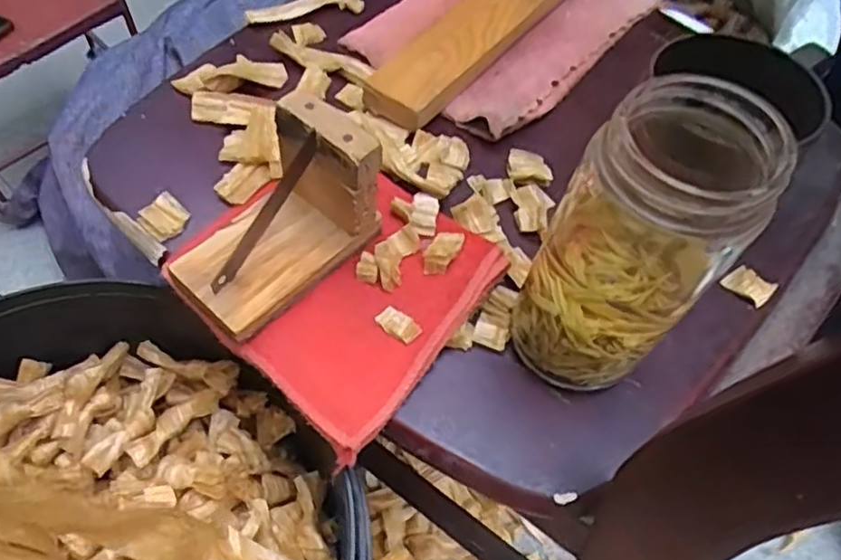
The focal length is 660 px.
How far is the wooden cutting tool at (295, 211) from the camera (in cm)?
35.3
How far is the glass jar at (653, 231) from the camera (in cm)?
29.7
